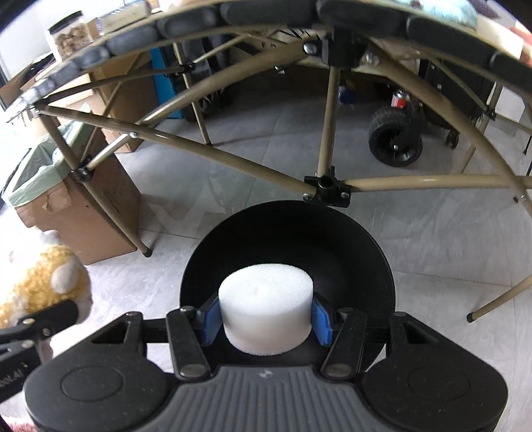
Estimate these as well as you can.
Which of the white foam cylinder and the black round bin is at the front, depth-wise? Answer: white foam cylinder
need distance the black round bin located at column 289, row 253 to the white foam cylinder located at column 266, row 299
Report lengths in cm. No need to be exact. Just the number. Answer: 22
Not the length, the width: how wide is the white foam cylinder (cm)? No need to be exact. Just the number. Answer: 4
